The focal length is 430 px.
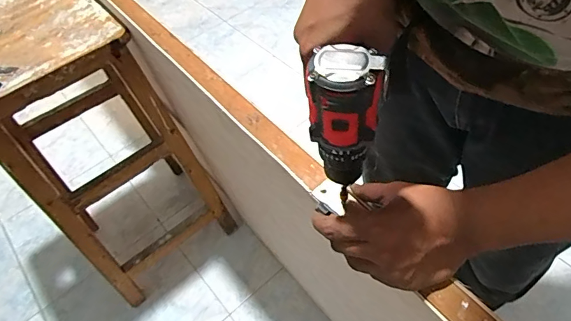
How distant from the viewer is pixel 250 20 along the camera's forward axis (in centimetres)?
215.9

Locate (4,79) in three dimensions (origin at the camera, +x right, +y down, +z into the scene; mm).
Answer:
(-468, -138, 747)

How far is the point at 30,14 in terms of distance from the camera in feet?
2.94

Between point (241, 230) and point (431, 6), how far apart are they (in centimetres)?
113.2

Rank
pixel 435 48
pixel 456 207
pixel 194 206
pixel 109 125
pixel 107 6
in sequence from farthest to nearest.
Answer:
pixel 109 125 → pixel 194 206 → pixel 107 6 → pixel 435 48 → pixel 456 207

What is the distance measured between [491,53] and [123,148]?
155.4cm

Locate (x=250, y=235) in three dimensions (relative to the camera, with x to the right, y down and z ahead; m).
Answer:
(-0.106, 0.236, 1.389)

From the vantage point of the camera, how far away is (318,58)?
0.32 m

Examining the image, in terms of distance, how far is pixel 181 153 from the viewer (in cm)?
108.8

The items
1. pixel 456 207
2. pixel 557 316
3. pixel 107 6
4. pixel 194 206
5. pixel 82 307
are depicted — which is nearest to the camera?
pixel 456 207

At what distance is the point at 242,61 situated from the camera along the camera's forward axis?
191.0 centimetres

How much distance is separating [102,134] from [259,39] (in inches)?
32.15

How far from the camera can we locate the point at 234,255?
4.452 feet

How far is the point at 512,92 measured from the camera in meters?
0.41

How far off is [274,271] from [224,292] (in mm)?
157

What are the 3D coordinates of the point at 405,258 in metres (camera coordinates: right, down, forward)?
(0.108, 0.087, 0.380)

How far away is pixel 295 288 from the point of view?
4.098 feet

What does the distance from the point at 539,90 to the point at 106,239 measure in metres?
1.42

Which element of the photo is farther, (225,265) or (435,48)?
(225,265)

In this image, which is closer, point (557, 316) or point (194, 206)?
point (557, 316)

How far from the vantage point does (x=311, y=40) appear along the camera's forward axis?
13.63 inches

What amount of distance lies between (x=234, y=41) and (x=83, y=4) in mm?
1213

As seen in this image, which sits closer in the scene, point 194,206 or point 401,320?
point 401,320
